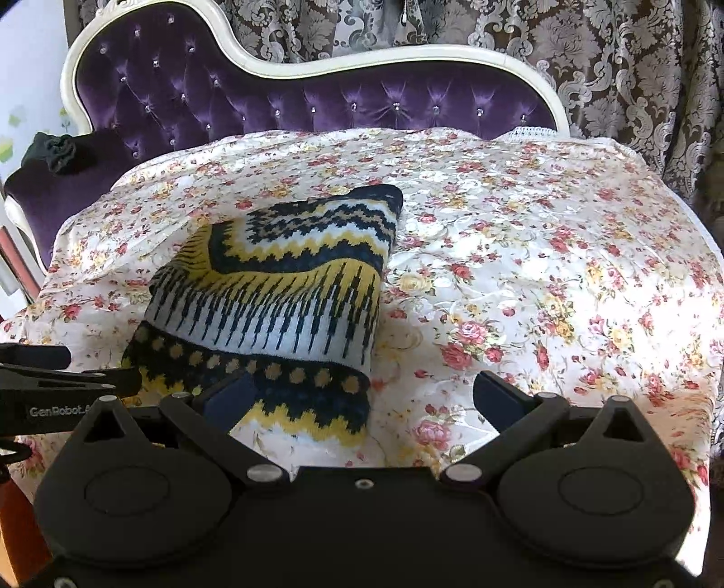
Measured from the camera, the spot at (362,165) is 518 mm away.
As far as I can tell, the spot at (428,116) is 640 mm from the camera.
The spot at (239,151) and the spot at (130,238) are 299 mm apart.
Seen from the camera, of the spot at (130,238) and the spot at (162,113) the further one is the spot at (162,113).
The camera is separated from the spot at (248,365) by 215 mm.
Looking through the camera, the spot at (239,151) is about 613 mm away.
In this image, the depth of the spot at (466,329) is roughly 277 mm.
From the spot at (362,165) to the spot at (428,116) it is 252 mm.
